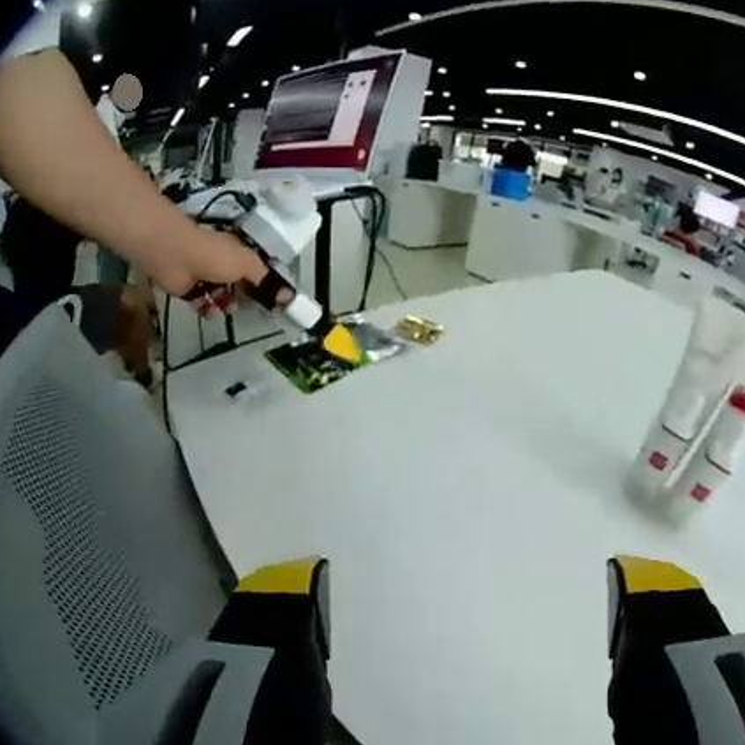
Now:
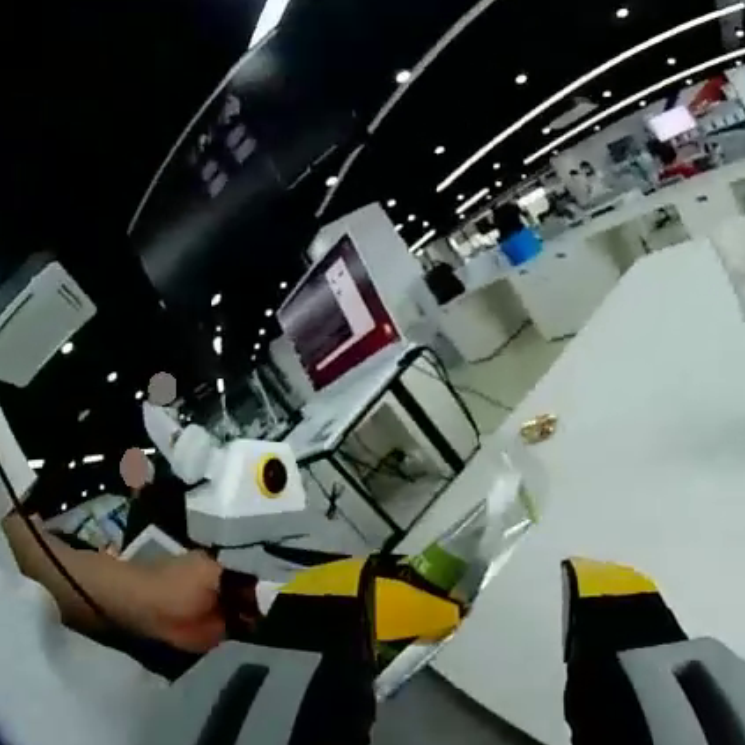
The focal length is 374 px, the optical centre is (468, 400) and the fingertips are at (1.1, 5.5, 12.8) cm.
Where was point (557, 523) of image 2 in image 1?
[373, 408]
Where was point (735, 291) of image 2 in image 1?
[684, 355]
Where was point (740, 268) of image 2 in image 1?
[704, 343]
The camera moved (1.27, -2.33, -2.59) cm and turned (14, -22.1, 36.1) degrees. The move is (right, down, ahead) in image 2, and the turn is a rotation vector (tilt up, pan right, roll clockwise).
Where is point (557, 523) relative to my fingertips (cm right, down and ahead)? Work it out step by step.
Match in image 1: (373, 408)
Lens distortion: too large to triangulate
Depth: about 35.2 cm
Right of the camera: about 8.9 cm
Down from the camera: about 12.3 cm
From the fingertips = (right, down, depth) - fingertips = (8.9, 12.3, 35.2) - (1.1, 5.5, 12.8) = (7.8, 6.8, 22.4) cm
Between the fingers? no
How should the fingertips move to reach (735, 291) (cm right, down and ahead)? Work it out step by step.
Match in image 1: (684, 355)
Lens distortion: too large to triangulate
Depth: about 23.2 cm
Right of the camera: about 21.2 cm
Down from the camera: about -8.7 cm
From the fingertips = (right, down, depth) - fingertips = (21.2, -8.7, 23.2) - (1.1, 5.5, 12.8) = (20.1, -14.2, 10.4) cm
Between the fingers? no
